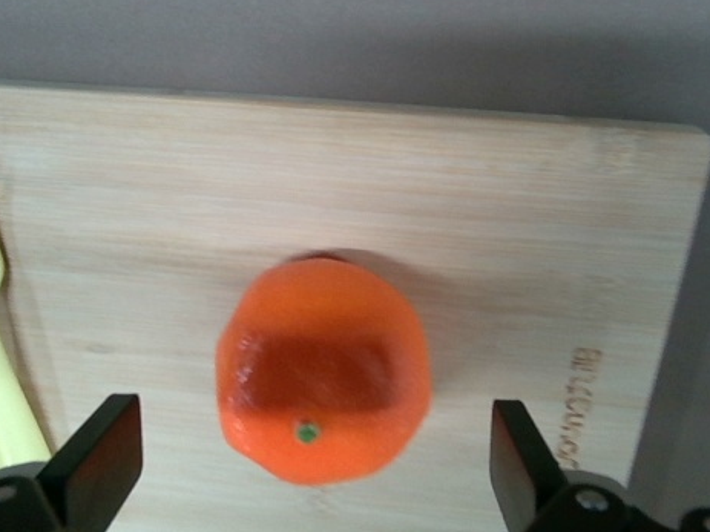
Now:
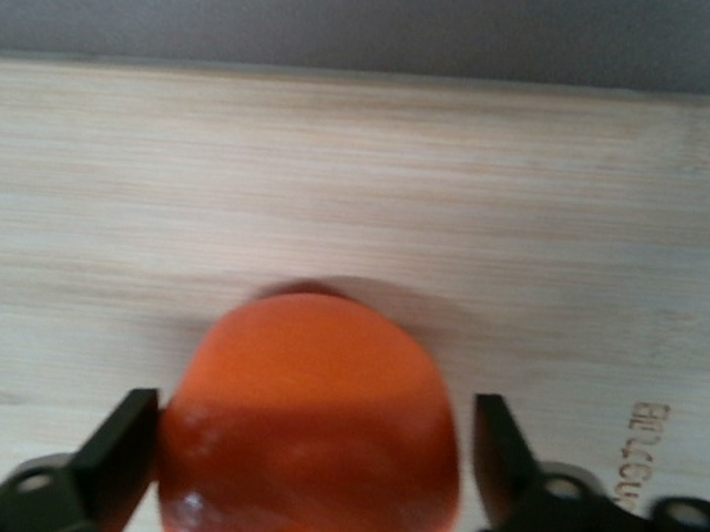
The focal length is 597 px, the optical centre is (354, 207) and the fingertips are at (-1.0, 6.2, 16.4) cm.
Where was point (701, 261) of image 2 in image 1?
[615, 238]
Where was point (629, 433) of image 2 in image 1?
[572, 373]
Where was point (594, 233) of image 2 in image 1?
[537, 218]
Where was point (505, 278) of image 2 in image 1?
[474, 251]
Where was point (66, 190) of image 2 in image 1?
[157, 186]
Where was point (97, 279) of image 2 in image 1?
[175, 253]
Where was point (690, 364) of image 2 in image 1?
[614, 317]
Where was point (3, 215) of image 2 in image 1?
[110, 205]
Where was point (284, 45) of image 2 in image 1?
[316, 83]
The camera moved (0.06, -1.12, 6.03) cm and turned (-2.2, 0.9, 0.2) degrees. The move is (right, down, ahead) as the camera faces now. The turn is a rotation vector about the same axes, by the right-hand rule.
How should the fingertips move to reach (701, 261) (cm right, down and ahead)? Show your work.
Match in image 1: (615, 238)
Lens distortion: small
Corrected for the turn = (615, 238) rotated by (2.2, -0.9, -0.2) degrees = (604, 214)
Disparity in x = 604 - 701 = -97 px
Pixels from centre = 604 - 354 = 250 px
Depth = (focal length * move right - pixels from centre * move ahead) / disparity = (597 * 0.06 - 250 * 6.03) / (-97) = (35.82 - 1507.5) / (-97) = -1471.68 / (-97) = 15.2 cm
Right of the camera = (x - centre x) * depth / focal length = (701 - 354) * 15.2 / 597 = 8.8 cm
Down from the camera = (y - centre y) * depth / focal length = (261 - 207) * 15.2 / 597 = 1.4 cm
Offset = (right, down, depth) - fingertips = (8.8, 1.4, 15.2) - (-1.0, 6.2, 16.4) = (9.8, -4.8, -1.2) cm
Between the fingers? no
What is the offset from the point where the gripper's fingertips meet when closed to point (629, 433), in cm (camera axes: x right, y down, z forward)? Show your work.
Match in image 1: (572, 373)
Lens distortion: small
Corrected for the turn = (572, 373) rotated by (2.2, -0.9, -0.2) degrees = (560, 347)
Disparity in y = 347 - 433 = -86 px
Pixels from centre = 347 - 207 = 140 px
Depth = (focal length * move down - pixels from centre * move ahead) / disparity = (597 * (-1.12) - 140 * 6.03) / (-86) = (-668.64 - 844.2) / (-86) = -1512.84 / (-86) = 17.6 cm
Right of the camera = (x - centre x) * depth / focal length = (629 - 354) * 17.6 / 597 = 8.1 cm
Down from the camera = (y - centre y) * depth / focal length = (433 - 207) * 17.6 / 597 = 6.7 cm
Offset = (right, down, depth) - fingertips = (8.1, 6.7, 17.6) - (-1.0, 6.2, 16.4) = (9.1, 0.5, 1.2) cm
Between the fingers? no
